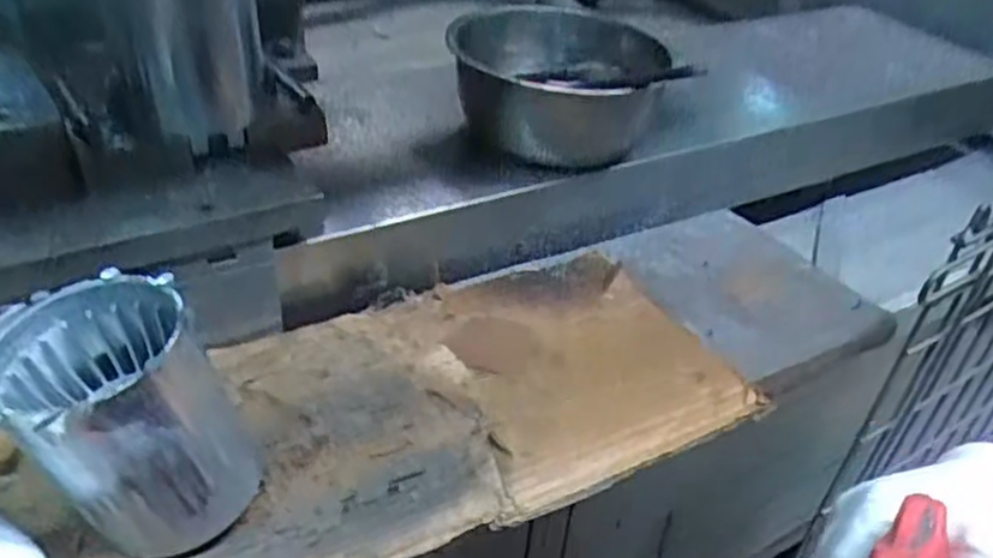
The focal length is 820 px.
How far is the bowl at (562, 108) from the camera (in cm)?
70.4
